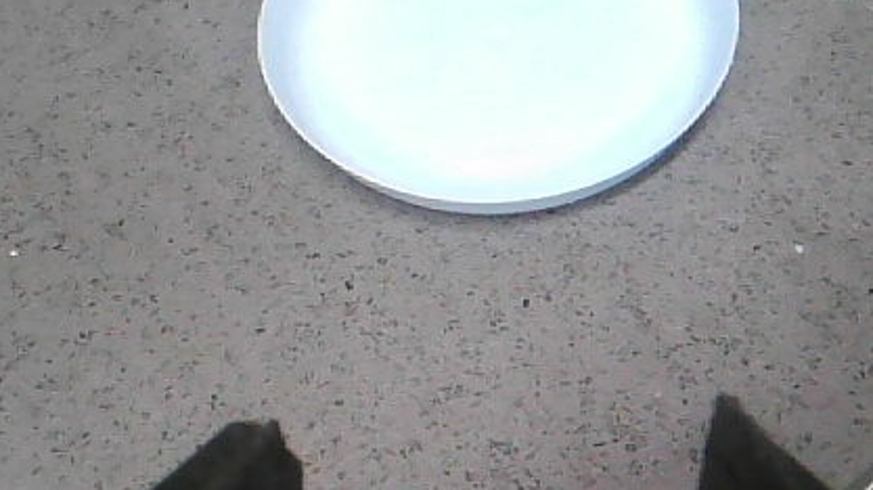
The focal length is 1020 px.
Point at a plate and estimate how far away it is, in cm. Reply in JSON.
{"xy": [493, 32], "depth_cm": 41.0}
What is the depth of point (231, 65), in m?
0.41
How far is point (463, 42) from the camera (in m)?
0.41
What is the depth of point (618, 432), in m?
0.32
